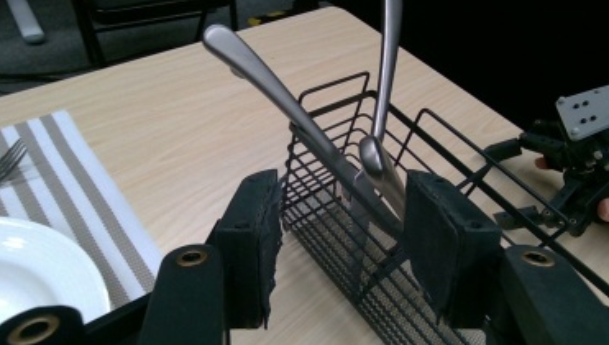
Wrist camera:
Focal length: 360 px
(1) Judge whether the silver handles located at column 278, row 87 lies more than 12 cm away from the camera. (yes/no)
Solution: yes
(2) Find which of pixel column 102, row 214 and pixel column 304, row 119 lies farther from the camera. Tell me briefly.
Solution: Looks like pixel column 102, row 214.
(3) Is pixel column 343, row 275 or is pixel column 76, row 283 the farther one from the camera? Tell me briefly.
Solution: I'd go with pixel column 343, row 275.
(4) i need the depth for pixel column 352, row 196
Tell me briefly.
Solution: Approximately 24.9 cm.
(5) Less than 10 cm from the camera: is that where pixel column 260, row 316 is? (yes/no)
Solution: yes
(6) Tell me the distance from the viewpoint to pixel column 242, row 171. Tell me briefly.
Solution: 36.6 cm.
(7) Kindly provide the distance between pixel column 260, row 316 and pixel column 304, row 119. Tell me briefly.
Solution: 16.3 cm
